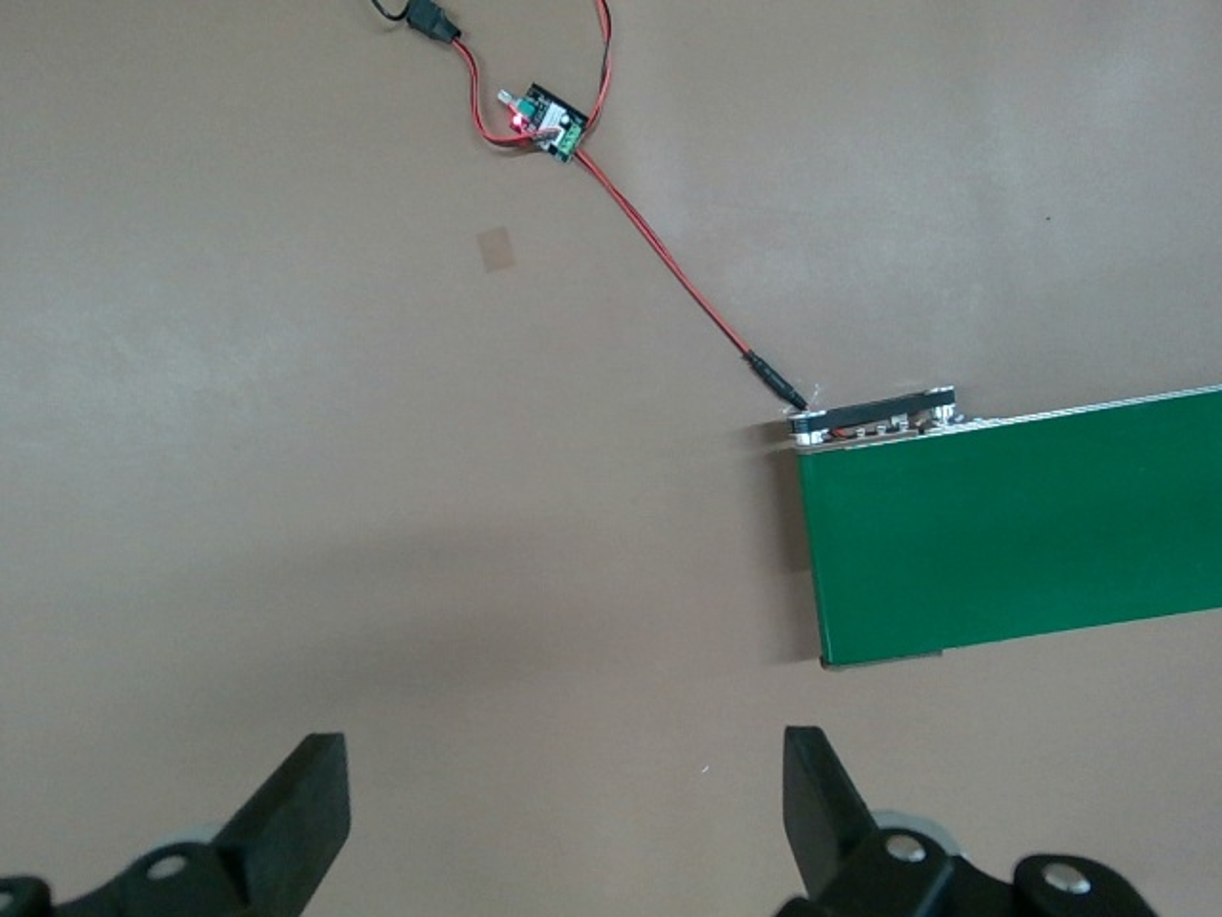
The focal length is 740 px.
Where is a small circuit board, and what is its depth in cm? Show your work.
Pixel: (541, 113)
Opposite edges: (500, 92), (579, 142)
Apparent span = sqrt((579 - 500)**2 + (142 - 92)**2) = 93 px
Physical span ~ 6.7 cm
Depth = focal length * physical span / apparent span = 740 * 6.7 / 93 = 53.3 cm
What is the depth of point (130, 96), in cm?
53.6
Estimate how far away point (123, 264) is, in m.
0.553
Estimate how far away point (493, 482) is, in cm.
56.9
